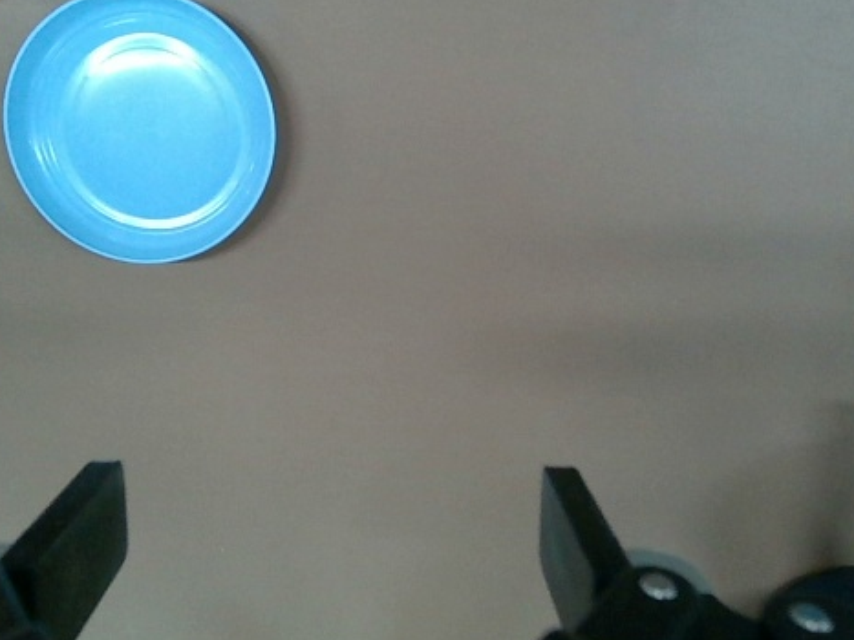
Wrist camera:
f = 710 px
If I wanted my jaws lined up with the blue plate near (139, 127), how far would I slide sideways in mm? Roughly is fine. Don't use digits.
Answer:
left by one hundred sixty-eight millimetres
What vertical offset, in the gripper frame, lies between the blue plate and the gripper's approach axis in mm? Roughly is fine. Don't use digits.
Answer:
up by ninety-one millimetres
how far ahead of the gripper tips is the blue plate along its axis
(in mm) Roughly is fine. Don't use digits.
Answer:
three hundred seventy-three millimetres
